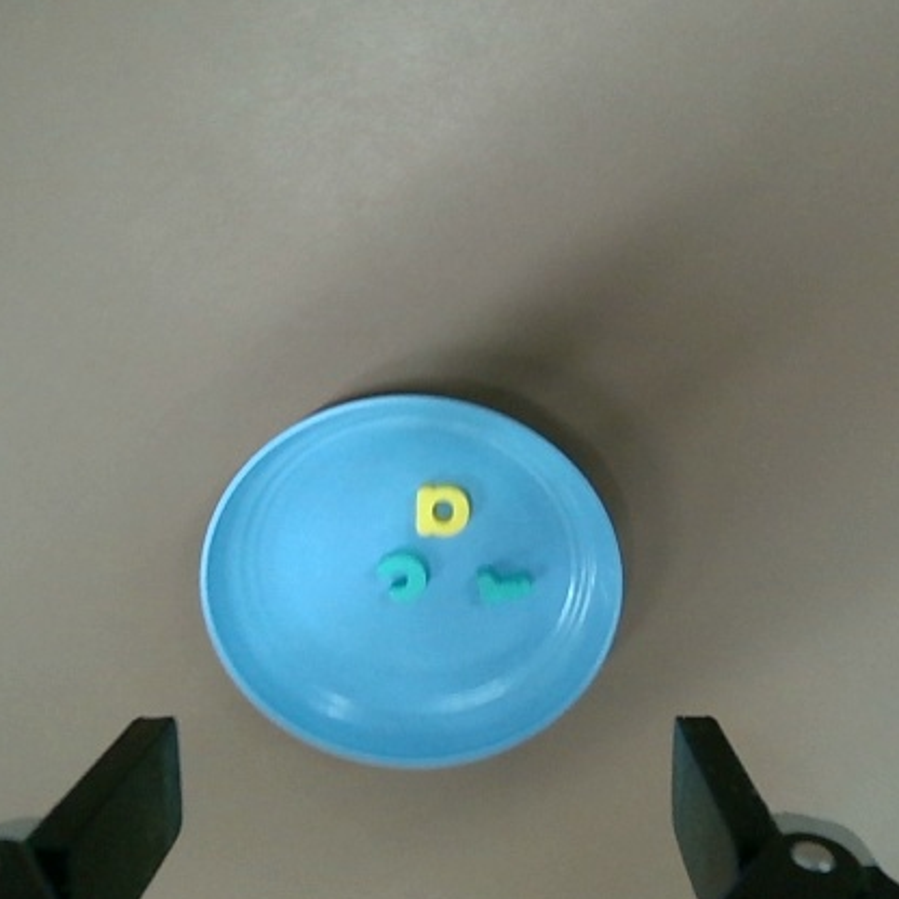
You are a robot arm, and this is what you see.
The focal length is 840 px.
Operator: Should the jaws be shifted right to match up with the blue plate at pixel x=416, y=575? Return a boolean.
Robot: False
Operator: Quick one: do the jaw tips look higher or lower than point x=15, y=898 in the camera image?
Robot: Higher.
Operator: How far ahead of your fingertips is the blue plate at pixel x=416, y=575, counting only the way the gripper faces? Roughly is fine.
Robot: 24cm.
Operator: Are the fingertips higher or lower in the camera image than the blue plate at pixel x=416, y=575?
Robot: Lower.
